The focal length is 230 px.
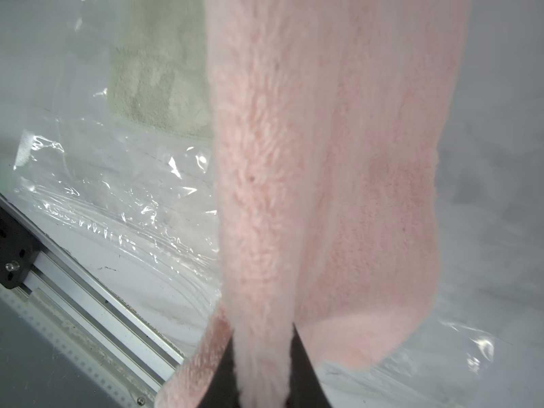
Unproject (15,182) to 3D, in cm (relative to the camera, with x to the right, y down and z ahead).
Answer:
(-30.5, -2.4, 26.1)

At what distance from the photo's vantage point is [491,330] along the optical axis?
0.227 metres

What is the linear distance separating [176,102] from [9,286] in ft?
0.971

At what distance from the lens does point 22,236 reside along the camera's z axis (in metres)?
0.263

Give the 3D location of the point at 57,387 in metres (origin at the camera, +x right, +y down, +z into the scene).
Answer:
(-0.274, 0.219, 0.282)

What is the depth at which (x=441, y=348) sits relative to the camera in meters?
0.234

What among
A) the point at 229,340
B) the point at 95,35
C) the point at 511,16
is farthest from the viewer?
the point at 95,35

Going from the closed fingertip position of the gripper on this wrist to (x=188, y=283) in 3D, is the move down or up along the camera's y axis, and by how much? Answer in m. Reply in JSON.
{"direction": "down", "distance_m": 0.032}

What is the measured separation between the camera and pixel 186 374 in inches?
5.81

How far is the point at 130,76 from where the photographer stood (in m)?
0.237

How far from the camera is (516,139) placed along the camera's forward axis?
0.693 ft

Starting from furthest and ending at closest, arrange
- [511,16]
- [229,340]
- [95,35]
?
[95,35] > [511,16] > [229,340]

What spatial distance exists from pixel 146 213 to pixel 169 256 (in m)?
0.052

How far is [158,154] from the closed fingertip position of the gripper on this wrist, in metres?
0.213

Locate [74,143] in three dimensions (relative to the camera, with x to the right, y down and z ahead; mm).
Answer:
(-222, -63, 249)

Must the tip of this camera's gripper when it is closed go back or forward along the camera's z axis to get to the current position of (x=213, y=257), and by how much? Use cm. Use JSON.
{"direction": "forward", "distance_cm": 15.2}

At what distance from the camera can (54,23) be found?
0.240m

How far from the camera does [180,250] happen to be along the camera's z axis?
24.9 cm

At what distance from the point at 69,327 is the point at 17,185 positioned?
0.563 ft

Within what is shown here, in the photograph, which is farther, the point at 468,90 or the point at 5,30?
the point at 5,30

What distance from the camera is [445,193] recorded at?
0.725 ft

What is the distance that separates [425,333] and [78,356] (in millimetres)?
400

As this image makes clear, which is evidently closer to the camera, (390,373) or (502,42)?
(502,42)

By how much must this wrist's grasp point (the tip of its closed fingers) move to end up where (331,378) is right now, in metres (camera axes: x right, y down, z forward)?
(0.066, 0.124, 0.152)

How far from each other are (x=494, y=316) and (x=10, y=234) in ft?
1.746

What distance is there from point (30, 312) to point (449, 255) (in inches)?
19.13

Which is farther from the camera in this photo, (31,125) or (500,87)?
(31,125)
